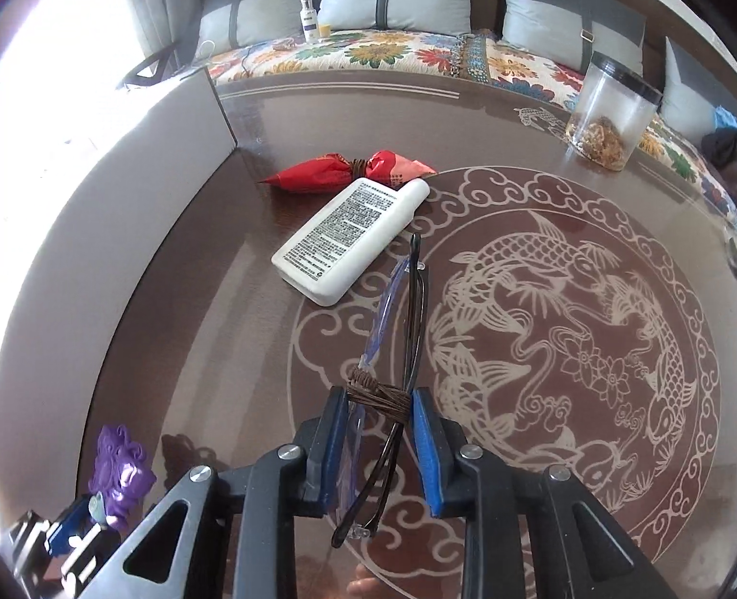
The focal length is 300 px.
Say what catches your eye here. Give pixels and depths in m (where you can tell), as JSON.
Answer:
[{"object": "glass-topped table", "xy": [564, 298]}, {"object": "black lid", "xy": [626, 77]}, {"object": "white bottle", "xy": [352, 235], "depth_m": 0.164}, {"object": "red packet", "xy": [343, 170], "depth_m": 0.193}]

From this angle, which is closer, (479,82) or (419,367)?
(419,367)

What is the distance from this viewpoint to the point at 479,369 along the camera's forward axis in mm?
145

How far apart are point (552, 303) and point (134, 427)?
289 mm

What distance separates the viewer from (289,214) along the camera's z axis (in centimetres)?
20.3

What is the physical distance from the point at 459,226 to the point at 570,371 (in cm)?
11.7

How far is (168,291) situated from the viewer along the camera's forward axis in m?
0.184

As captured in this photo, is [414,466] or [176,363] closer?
[414,466]

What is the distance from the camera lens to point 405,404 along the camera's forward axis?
0.133m

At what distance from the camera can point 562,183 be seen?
0.673ft

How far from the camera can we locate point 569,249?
17.4cm

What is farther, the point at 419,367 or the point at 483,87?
the point at 483,87

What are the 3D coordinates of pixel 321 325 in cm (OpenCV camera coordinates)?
(-2.6, 1.5, 16.3)

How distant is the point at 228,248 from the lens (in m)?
0.195

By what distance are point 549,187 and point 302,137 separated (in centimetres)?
22.7

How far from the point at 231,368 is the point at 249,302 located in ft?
0.138

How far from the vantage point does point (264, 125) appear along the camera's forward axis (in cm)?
27.3

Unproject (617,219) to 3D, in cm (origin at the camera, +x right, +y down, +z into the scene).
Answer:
(22.0, -7.6, 18.6)
